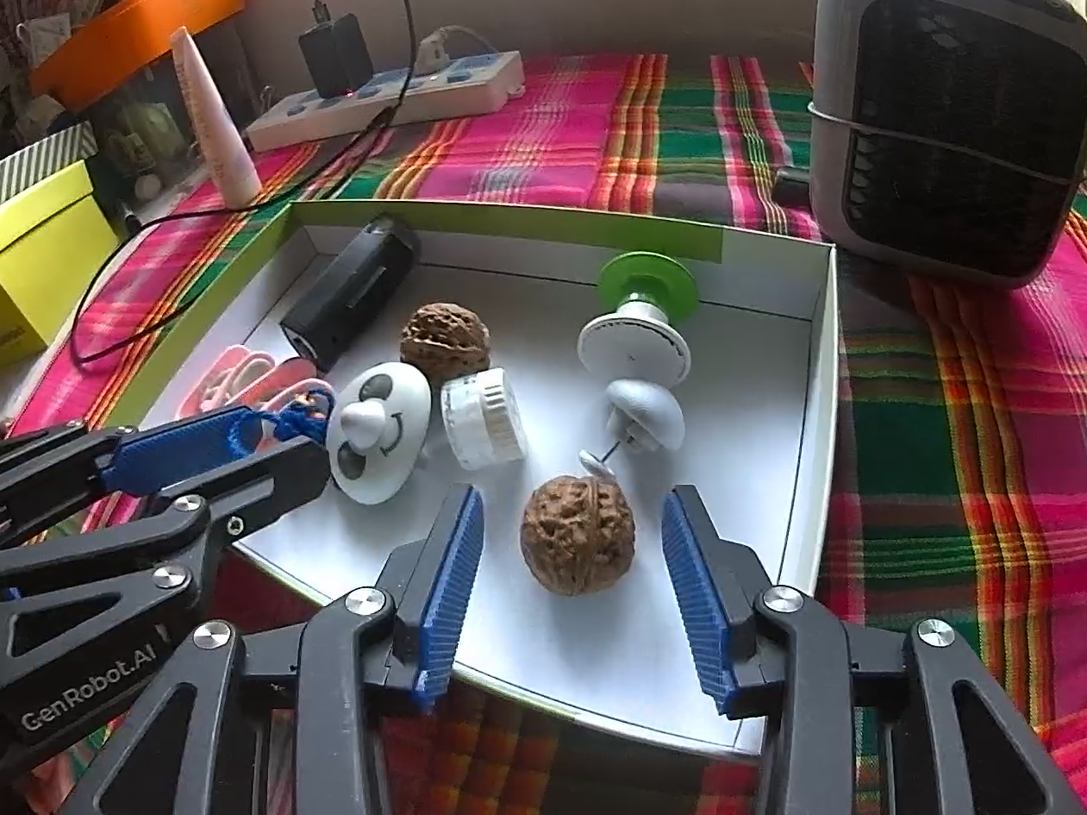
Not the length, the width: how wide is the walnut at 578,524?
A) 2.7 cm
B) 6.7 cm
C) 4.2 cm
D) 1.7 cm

A

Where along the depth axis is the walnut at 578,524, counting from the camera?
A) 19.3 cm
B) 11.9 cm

B

